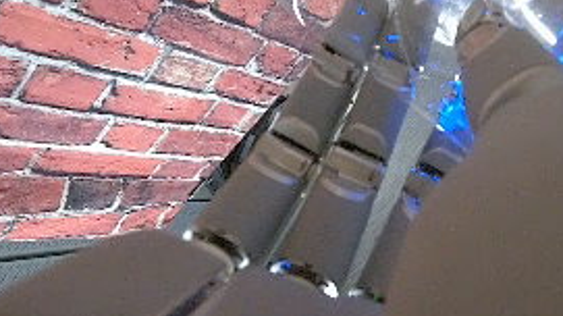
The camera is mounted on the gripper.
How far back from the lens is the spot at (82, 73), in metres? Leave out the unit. 0.695
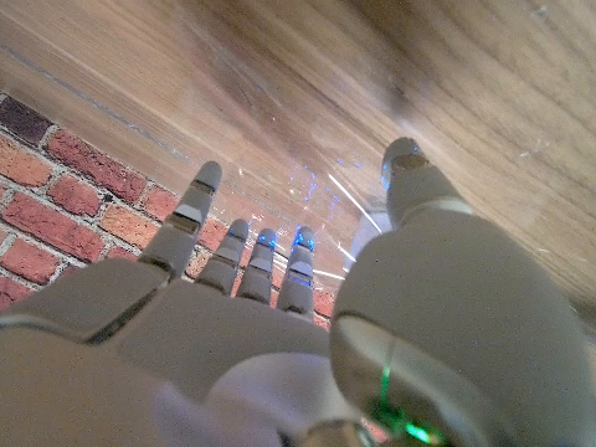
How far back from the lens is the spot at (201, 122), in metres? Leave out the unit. 0.241
